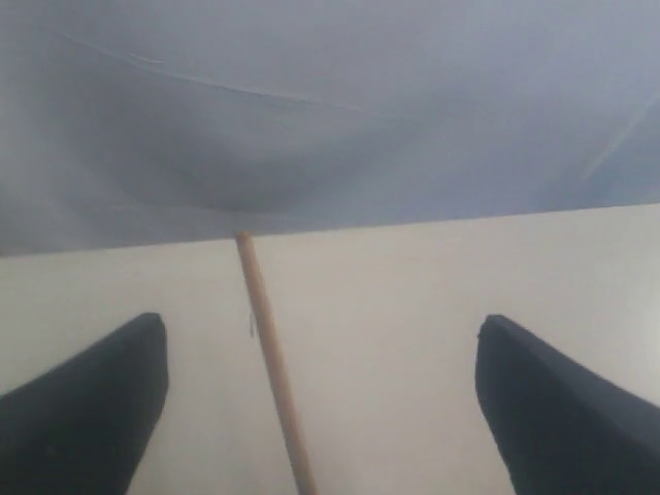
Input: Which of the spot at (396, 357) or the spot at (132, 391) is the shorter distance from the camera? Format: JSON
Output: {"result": "spot at (132, 391)"}
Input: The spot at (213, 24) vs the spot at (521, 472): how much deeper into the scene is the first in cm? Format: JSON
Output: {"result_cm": 44.9}
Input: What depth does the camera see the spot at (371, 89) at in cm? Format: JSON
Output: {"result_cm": 67.7}
